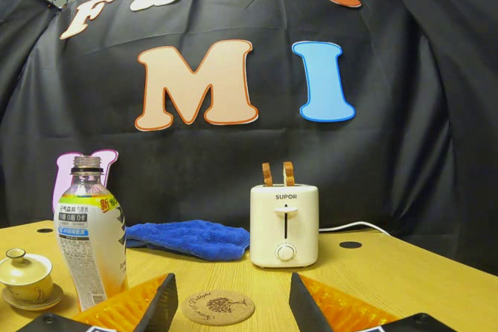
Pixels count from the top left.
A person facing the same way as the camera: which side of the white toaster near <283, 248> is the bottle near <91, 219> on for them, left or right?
Left

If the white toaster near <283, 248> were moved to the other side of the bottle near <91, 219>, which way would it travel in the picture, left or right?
Left

